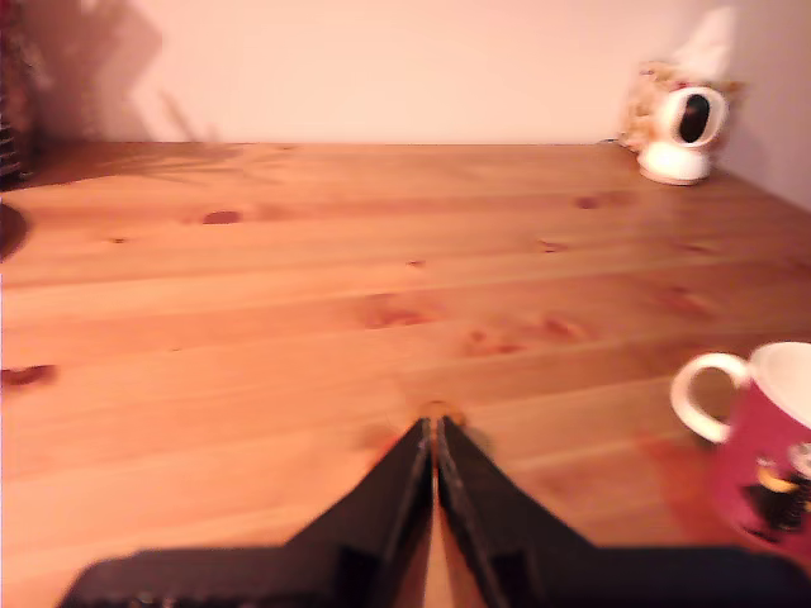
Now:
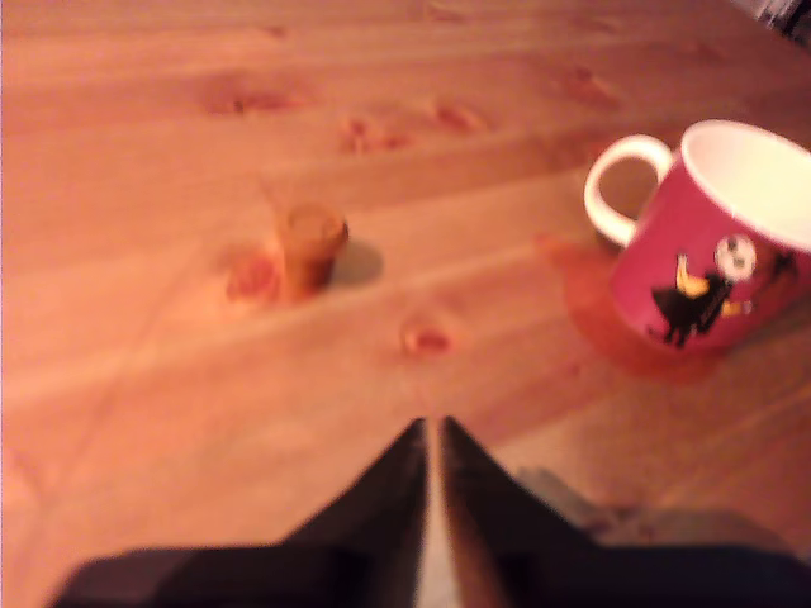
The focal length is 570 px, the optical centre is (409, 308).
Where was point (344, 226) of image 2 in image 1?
[462, 415]
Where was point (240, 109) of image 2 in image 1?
[385, 324]
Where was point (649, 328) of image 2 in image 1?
[742, 524]
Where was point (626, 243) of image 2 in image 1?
[719, 443]
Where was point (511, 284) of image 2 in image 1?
[610, 475]
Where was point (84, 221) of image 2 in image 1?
[272, 405]
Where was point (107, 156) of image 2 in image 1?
[291, 358]
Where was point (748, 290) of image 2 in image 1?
out of view
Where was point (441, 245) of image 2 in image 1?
[545, 436]
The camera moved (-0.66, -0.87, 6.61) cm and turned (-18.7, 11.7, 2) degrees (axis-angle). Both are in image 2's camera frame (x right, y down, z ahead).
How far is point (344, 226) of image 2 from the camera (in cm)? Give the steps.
Same point in image 1: (462, 415)
Lens distortion: small
Without the rotation = (462, 415) rotated by (18.7, -11.7, -2) degrees = (345, 227)
Disparity in x = 345 − 344 = 1 px, too small to triangulate
Depth by eye ≈ 24.6 cm
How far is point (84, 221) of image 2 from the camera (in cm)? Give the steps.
Same point in image 1: (272, 405)
Lens distortion: small
Without the rotation = (272, 405) rotated by (18.7, -11.7, -2) degrees = (141, 224)
Disparity in x = 141 − 84 = 57 px
Pixels from centre = 141 − 409 = -268 px
Depth = (focal length × move right − pixels from centre × move ahead) / disparity = (570 × (-0.66) − (-268) × 6.61) / 57 = (-376.2 − (-1771.48)) / 57 = 1395.28 / 57 = 24.5 cm
